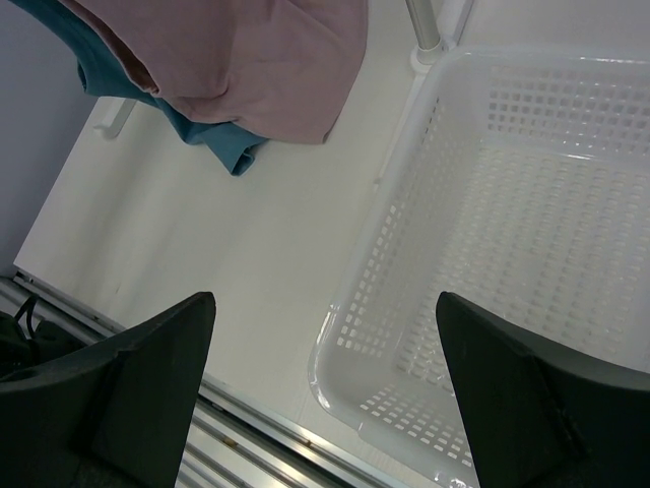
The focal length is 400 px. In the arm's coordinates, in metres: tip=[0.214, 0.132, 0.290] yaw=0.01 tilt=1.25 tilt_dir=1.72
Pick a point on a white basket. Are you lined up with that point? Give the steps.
White basket: pixel (513, 202)
Going straight down, the gripper lands at: (437, 358)
Error right in the picture ~ 0.090 m
Error up in the picture ~ 0.147 m
Picture right, in the arm's axes = (cos(yaw), sin(yaw)) = (cos(0.01), sin(0.01)) = (1.000, 0.010)
Picture up, in the arm's axes = (-sin(yaw), cos(yaw)) = (-0.010, 1.000)
Move = error right * picture right + error up * picture up = 0.090 * (1.000, 0.010) + 0.147 * (-0.010, 1.000) = (0.089, 0.148) m
New position = tip + move = (0.214, 0.132) + (0.089, 0.148) = (0.303, 0.280) m
Length of the move = sqrt(0.089**2 + 0.148**2) = 0.173 m
Lined up (within 0.02 m)? 0.173 >= 0.02, so no
